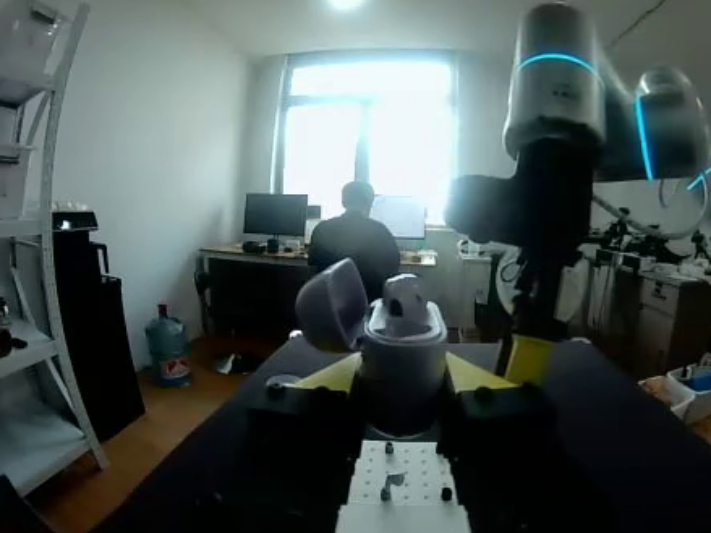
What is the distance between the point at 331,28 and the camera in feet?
7.416

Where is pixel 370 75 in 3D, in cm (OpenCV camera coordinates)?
(9.3, -172.1, 274.3)

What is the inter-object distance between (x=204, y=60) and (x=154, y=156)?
0.906m

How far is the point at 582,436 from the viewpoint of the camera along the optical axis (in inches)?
13.08

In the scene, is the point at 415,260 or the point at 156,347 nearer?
the point at 156,347

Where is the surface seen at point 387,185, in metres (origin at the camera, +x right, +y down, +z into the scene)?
(0.275, -0.699, 2.881)

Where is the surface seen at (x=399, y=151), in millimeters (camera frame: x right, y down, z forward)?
(367, -991, 2809)

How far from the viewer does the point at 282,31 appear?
2.304 meters

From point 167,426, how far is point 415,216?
2254 millimetres

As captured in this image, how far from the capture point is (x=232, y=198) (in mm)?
2892

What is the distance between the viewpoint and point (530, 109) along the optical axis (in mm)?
225

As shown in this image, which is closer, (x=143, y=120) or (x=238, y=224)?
(x=143, y=120)

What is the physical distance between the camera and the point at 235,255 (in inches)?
90.05

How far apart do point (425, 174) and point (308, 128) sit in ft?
3.813

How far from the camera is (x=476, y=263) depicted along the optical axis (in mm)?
2167

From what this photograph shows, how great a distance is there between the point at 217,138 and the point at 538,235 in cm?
284.8

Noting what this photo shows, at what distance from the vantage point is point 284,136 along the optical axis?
3.006 metres

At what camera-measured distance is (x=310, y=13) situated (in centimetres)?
203.0

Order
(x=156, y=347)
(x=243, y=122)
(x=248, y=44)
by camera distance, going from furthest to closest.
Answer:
(x=243, y=122) → (x=248, y=44) → (x=156, y=347)

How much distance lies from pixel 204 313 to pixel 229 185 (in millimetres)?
1118

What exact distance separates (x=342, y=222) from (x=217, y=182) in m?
1.439

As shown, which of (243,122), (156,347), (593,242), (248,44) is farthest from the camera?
(243,122)

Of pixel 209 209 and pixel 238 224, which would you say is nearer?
pixel 209 209
